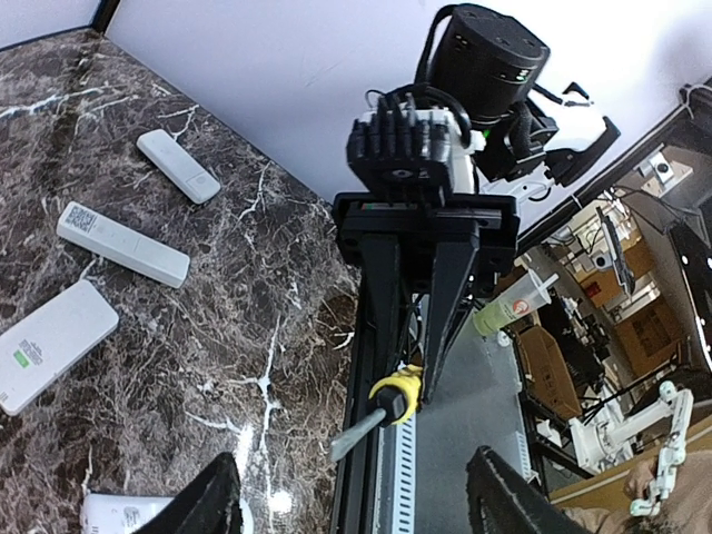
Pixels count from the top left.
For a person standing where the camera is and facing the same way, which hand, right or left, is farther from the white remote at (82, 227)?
right
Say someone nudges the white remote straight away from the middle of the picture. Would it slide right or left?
left
